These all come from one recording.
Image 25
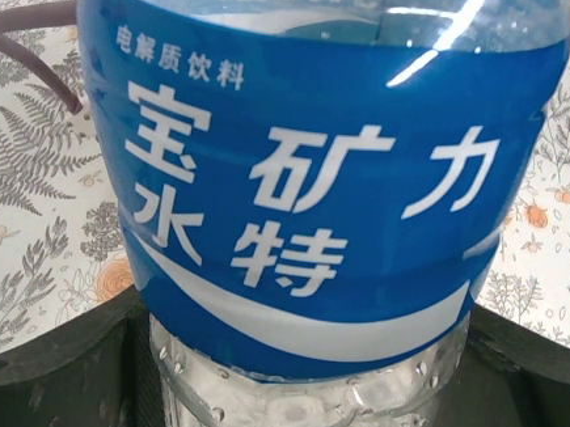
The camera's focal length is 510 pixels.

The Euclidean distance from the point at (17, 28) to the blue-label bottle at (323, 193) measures 50 centimetres.
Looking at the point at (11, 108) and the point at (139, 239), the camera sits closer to the point at (139, 239).
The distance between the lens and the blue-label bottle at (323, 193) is 5 centimetres.
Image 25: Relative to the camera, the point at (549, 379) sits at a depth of 6 centimetres.
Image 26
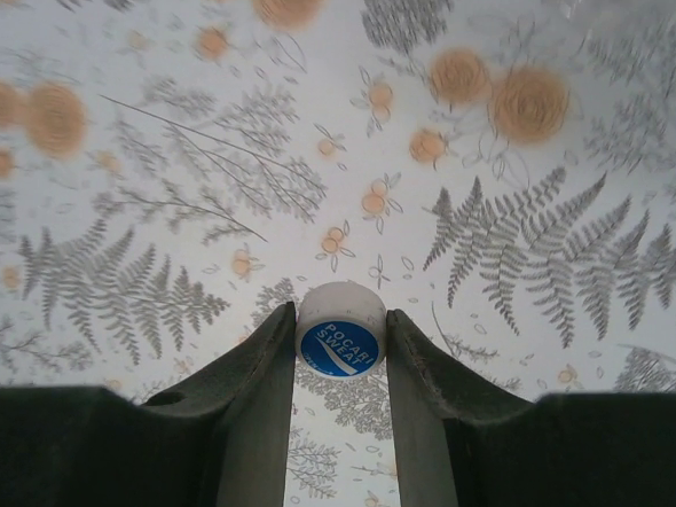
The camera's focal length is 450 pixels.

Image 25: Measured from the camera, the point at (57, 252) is 39 centimetres away.
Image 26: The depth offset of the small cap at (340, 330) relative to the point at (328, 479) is -18 centimetres.
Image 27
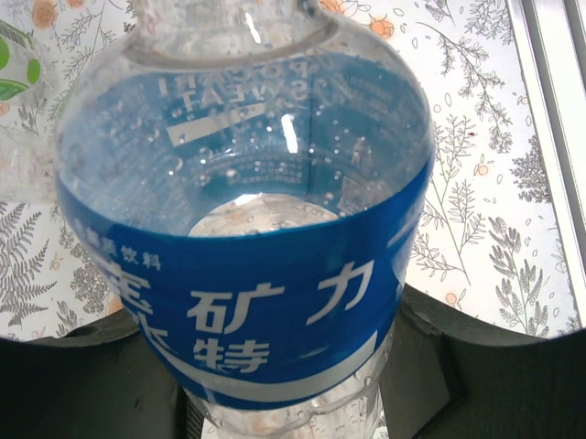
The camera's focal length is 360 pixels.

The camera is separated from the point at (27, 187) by 36 centimetres.
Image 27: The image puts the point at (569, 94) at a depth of 28 centimetres.
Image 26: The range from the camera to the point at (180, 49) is 27 centimetres.
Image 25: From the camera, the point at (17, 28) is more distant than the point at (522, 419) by 39 centimetres.
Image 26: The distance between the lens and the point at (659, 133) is 23 centimetres.
